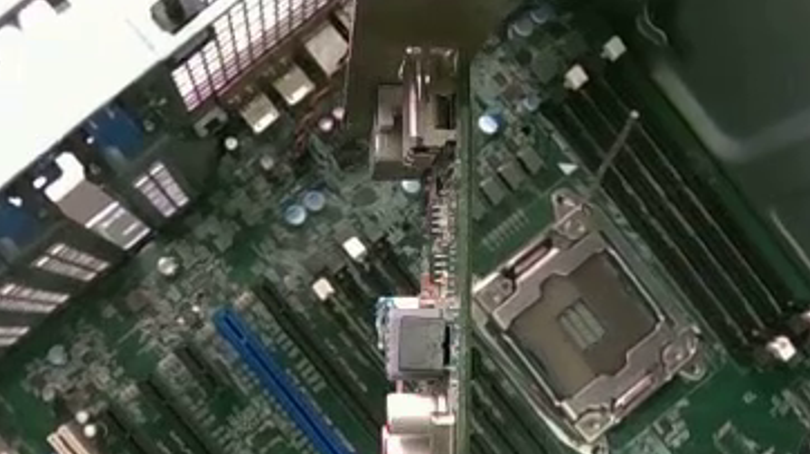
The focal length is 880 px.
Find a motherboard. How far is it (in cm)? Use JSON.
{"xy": [186, 423], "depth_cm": 36.0}
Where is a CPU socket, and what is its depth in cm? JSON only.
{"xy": [589, 332], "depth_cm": 37.7}
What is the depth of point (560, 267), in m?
0.37
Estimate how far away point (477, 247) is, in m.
0.38
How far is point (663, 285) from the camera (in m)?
0.38
